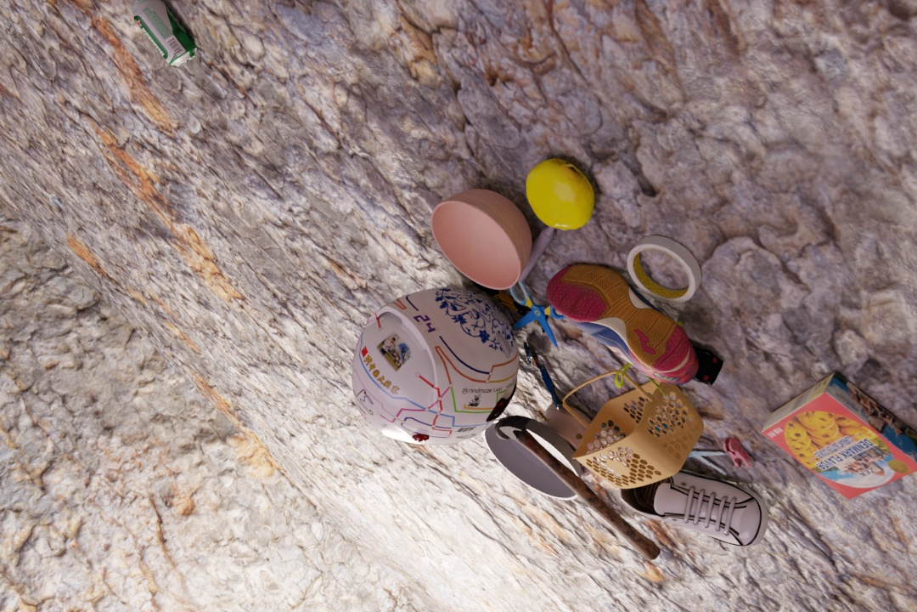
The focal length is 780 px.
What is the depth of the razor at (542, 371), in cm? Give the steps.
Opposite edges: (523, 342), (560, 407)
Actual size across the view ≈ 11.9 cm
Apparent size = √((560 − 523)² + (407 − 342)²) = 75 px
Depth = focal length × actual size ÷ apparent size = 780 × 11.9 ÷ 75 = 123.8 cm
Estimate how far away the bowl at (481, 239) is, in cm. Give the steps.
Opposite edges: (485, 189), (485, 287)
Actual size across the view ≈ 13.4 cm
Apparent size = 287 − 189 = 98 px
Depth = focal length × actual size ÷ apparent size = 780 × 13.4 ÷ 98 = 106.7 cm
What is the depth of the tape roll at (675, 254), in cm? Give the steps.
Opposite edges: (626, 268), (700, 268)
Actual size across the view ≈ 9.2 cm
Apparent size = 700 − 626 = 74 px
Depth = focal length × actual size ÷ apparent size = 780 × 9.2 ÷ 74 = 97.0 cm
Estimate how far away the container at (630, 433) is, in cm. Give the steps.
Opposite edges: (579, 422), (702, 422)
Actual size across the view ≈ 18.2 cm
Apparent size = 702 − 579 = 123 px
Depth = focal length × actual size ÷ apparent size = 780 × 18.2 ÷ 123 = 115.4 cm
